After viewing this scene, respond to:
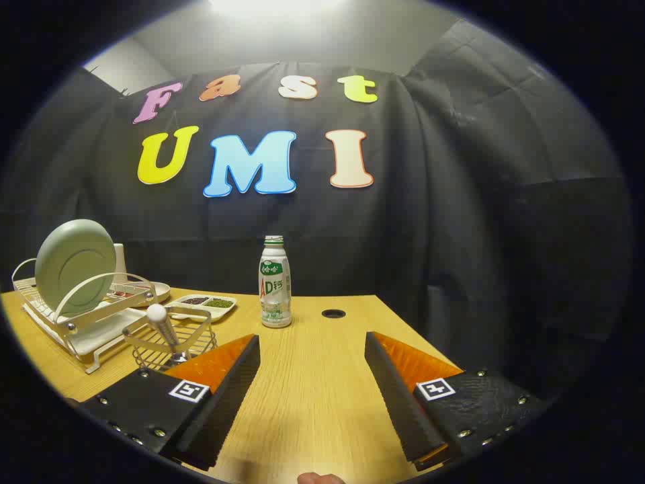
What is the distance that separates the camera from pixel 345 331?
36.2 cm

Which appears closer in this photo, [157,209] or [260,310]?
[260,310]

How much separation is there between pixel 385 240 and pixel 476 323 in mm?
468

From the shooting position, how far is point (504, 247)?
1.710 ft

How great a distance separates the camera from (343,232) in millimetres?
753

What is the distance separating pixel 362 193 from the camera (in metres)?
0.76

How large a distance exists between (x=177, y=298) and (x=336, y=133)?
842 millimetres

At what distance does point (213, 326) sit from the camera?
0.35 m

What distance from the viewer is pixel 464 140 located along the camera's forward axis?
0.60 metres

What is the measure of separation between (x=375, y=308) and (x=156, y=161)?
1.05m

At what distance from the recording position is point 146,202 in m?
0.69

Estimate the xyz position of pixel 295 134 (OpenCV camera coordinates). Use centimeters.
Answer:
(-9.9, -47.5, 75.3)

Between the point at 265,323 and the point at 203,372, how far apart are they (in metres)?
0.31

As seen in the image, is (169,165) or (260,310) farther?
(169,165)

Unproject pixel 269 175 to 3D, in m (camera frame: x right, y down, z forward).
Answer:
(-0.186, -0.272, 0.739)

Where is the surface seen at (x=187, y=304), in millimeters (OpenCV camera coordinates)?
(-306, 160, 412)

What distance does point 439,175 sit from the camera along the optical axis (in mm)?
678

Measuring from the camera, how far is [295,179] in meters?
0.75

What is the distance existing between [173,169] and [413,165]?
943mm

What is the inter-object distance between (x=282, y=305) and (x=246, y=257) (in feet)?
1.30
